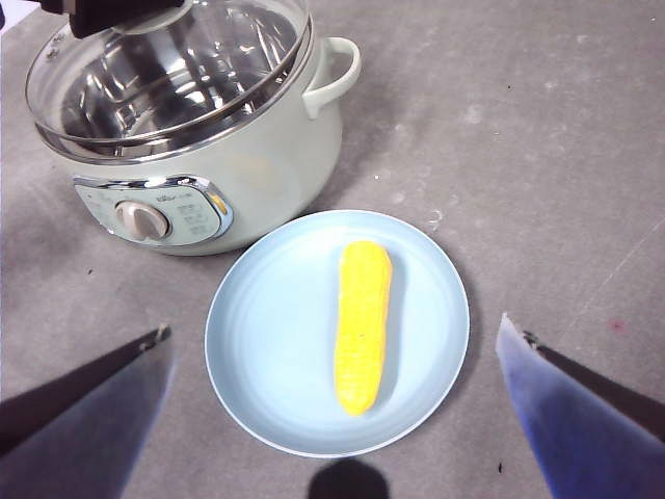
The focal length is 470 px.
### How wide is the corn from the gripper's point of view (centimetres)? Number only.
3.4

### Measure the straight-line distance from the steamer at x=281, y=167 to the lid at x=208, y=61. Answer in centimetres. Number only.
19.6

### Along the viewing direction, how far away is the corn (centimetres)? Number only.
32.9

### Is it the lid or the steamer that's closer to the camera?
steamer

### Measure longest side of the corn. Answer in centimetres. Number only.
12.9

